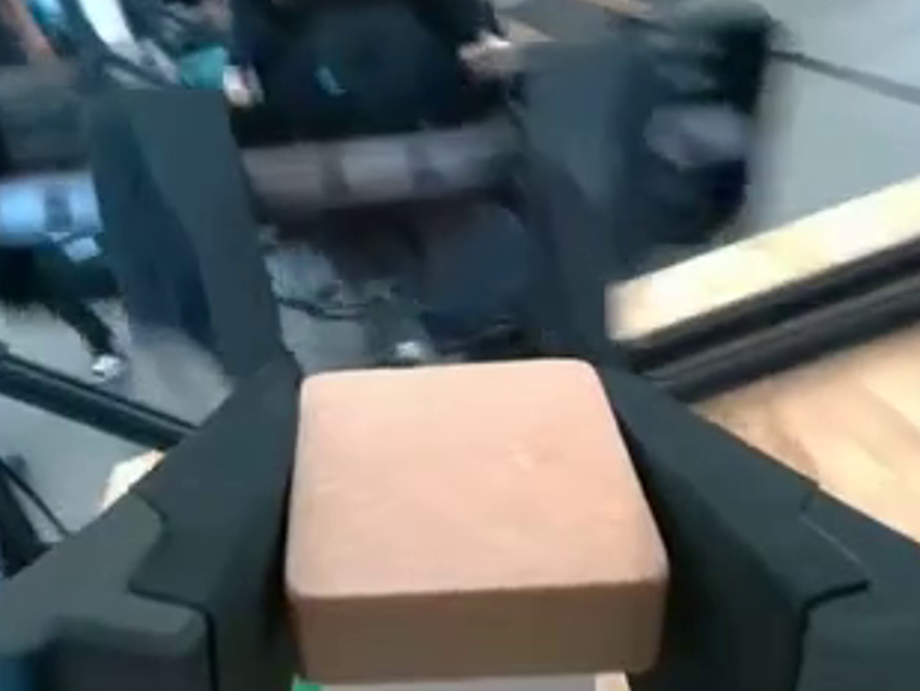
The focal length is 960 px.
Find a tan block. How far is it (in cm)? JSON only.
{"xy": [474, 546], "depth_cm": 7.7}
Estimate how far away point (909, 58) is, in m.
3.150
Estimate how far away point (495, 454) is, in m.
0.085
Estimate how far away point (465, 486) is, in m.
0.082
